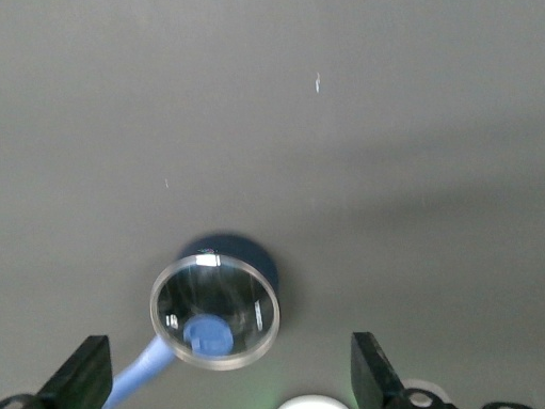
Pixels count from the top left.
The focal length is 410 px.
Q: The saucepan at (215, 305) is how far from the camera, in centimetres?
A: 53.4
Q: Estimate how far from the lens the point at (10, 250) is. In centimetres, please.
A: 61.1
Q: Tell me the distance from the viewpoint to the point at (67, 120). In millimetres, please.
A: 536
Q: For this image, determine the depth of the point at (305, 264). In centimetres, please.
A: 60.0
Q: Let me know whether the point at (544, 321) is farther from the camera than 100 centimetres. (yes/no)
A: no
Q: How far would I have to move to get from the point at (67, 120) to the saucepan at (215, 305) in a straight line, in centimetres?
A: 31.4
